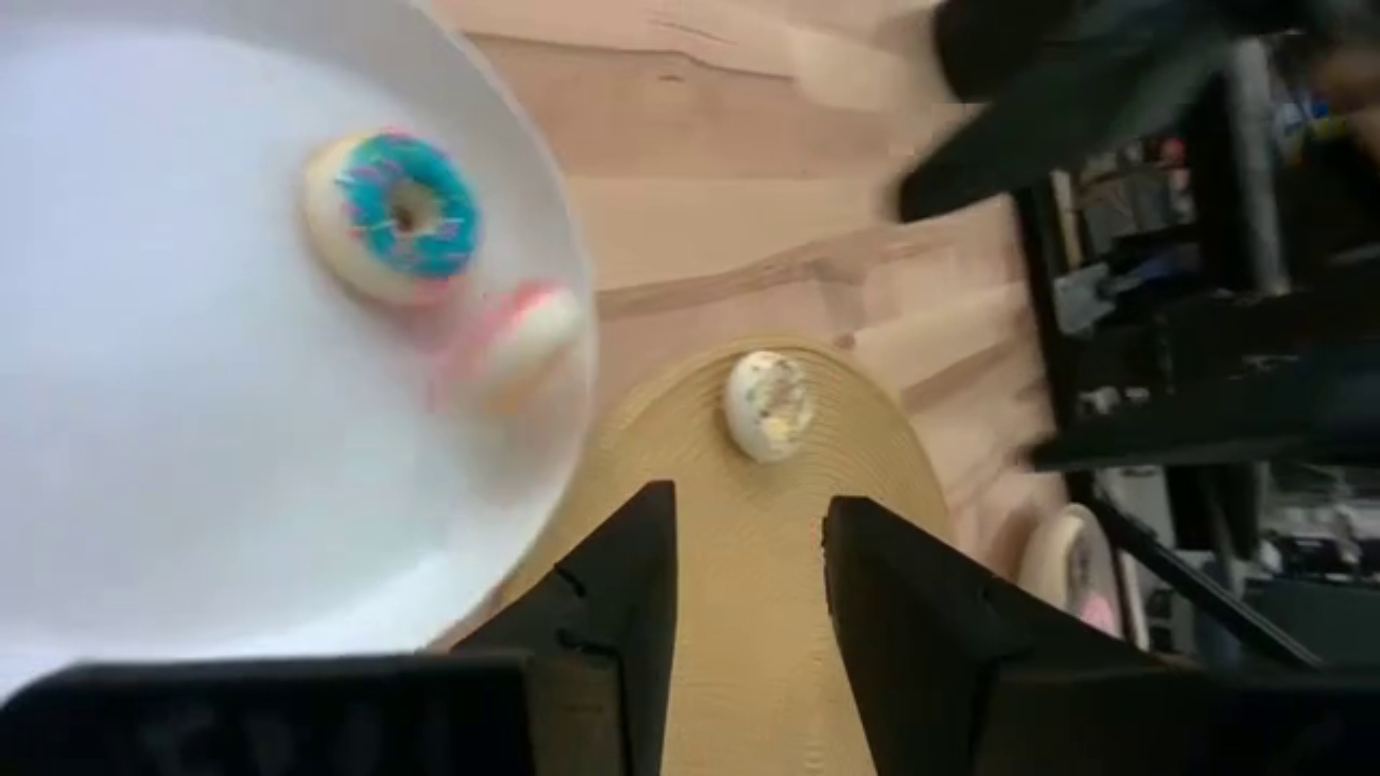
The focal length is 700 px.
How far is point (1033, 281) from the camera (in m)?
0.637
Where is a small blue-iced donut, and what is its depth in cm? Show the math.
Position in the image: (391, 208)
Edge pixels: (307, 218), (479, 218)
Size in pixels = 479 - 307 = 172 px
Physical size: about 4.6 cm
Distance = focal length * physical size / size in pixels = 700 * 4.6 / 172 = 18.7 cm
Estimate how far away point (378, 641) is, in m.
0.177
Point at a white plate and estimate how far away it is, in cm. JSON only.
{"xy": [255, 509], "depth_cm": 17.4}
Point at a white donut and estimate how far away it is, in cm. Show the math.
Position in the image: (768, 402)
Edge pixels: (755, 352), (782, 460)
Size in pixels = sqrt((782 - 755)^2 + (460 - 352)^2) = 111 px
Physical size: about 4.9 cm
Distance = focal length * physical size / size in pixels = 700 * 4.9 / 111 = 30.9 cm
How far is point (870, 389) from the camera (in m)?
0.404
